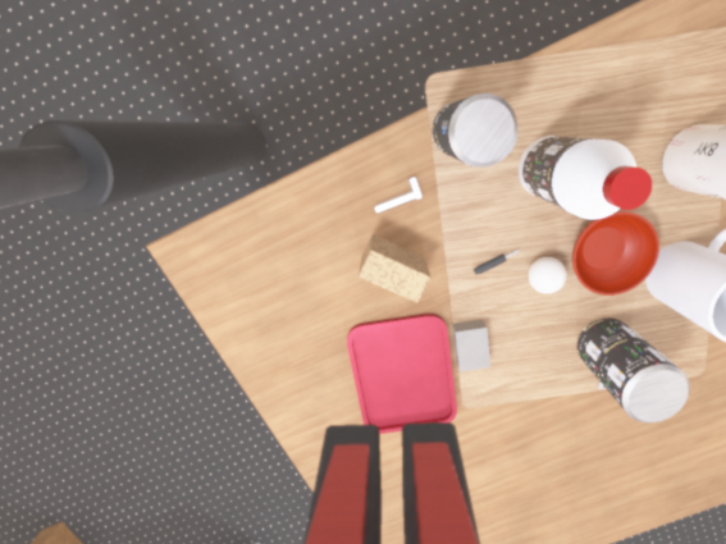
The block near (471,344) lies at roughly 51.7cm from the camera.
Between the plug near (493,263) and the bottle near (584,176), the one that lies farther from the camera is the plug.
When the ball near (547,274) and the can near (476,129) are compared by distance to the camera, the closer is the can.
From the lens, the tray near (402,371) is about 55.8cm away.
